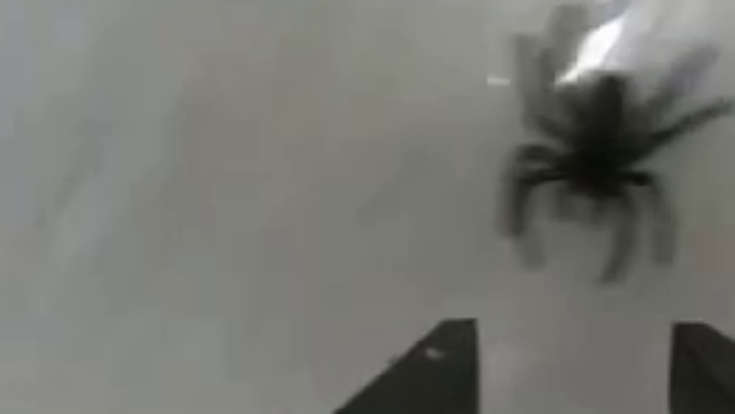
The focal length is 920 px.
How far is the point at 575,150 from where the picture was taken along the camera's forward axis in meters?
0.120

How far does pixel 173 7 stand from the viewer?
0.116 metres

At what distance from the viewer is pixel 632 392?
127 millimetres

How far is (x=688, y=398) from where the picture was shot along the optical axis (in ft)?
0.300

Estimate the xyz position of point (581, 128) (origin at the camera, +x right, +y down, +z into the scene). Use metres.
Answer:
(0.029, -0.011, 0.119)

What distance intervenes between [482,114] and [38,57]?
55 millimetres

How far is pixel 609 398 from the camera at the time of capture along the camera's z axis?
0.419 ft

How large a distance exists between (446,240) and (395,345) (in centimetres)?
1.6

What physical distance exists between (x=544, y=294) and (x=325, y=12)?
1.87 inches

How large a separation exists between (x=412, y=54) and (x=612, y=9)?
2.7cm

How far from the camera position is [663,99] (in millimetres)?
118

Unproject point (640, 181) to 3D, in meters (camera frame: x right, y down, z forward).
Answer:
(0.037, -0.003, 0.121)

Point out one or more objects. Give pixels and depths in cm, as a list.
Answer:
- black spider (589, 156): 12.0 cm

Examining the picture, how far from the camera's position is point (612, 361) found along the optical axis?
0.415ft

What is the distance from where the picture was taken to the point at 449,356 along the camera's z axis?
94 mm
